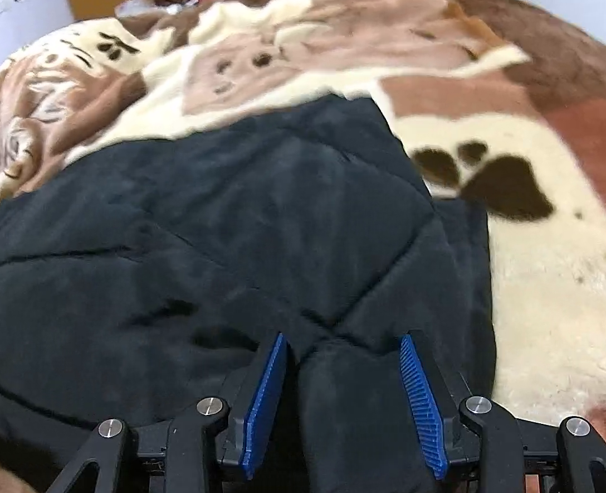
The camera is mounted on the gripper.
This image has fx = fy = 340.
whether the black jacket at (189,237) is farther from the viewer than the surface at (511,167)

Nope

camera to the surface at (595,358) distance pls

12.8 centimetres

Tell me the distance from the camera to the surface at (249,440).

6.7 centimetres

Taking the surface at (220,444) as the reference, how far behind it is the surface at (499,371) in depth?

8.6 centimetres

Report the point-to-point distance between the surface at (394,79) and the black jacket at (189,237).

31.3 centimetres

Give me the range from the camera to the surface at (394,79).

35.9 centimetres

